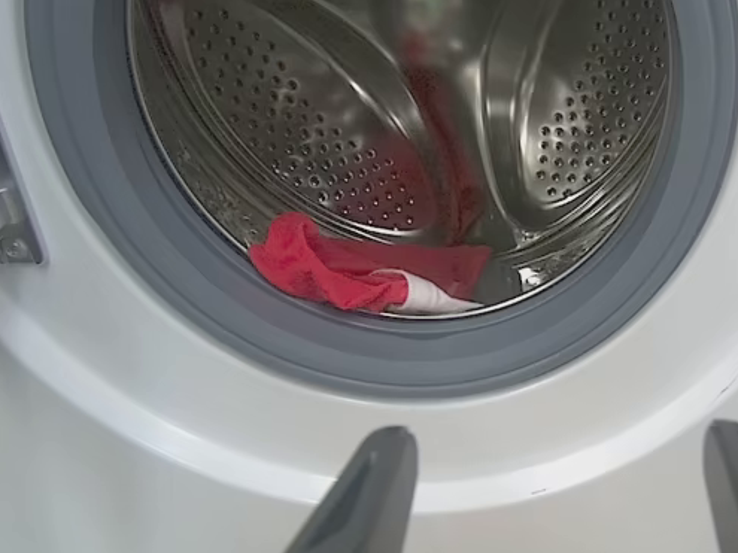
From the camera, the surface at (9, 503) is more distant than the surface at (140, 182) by 3.0 inches.
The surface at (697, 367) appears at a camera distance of 15.2 inches.
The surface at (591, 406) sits 16.1 inches from the camera.
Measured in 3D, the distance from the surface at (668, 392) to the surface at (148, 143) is 12.2 inches.
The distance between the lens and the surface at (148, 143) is 16.0 inches.
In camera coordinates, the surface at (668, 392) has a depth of 15.5 inches.
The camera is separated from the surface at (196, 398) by 17.1 inches.
